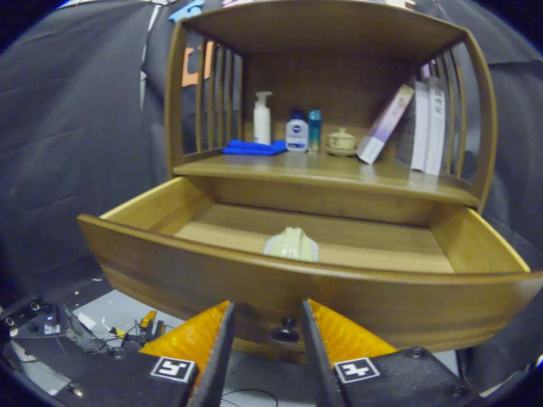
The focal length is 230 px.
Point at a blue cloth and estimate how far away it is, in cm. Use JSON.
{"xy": [255, 147], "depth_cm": 53.1}
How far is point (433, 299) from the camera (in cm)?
11.9
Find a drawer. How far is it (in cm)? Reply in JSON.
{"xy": [208, 278], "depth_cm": 16.8}
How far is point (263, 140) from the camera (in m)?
0.576
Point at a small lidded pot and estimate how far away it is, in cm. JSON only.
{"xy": [341, 141], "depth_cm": 52.1}
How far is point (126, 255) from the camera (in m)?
0.198
